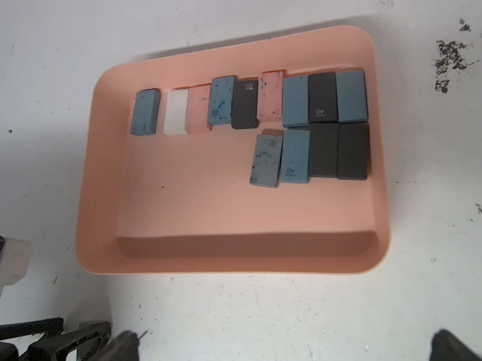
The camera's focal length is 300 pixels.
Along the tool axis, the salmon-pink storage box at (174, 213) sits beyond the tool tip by 18.3 cm.
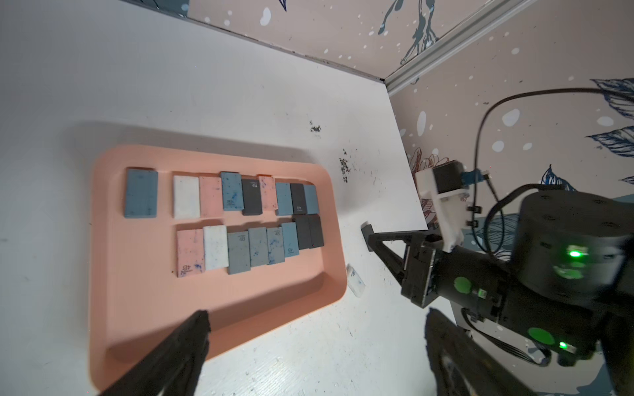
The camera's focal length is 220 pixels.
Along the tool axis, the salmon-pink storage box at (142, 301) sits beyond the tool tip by 8.1 cm.
